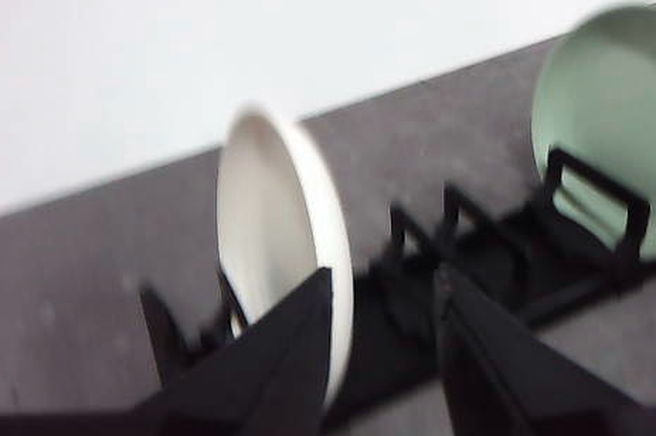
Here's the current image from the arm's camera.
Operator: Would you say the pale green plate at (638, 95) is left or right of the gripper?
Robot: Right.
Operator: Would the pale green plate remain out ahead of the end effector after it moves 8.8 inches forward?
Robot: Yes.
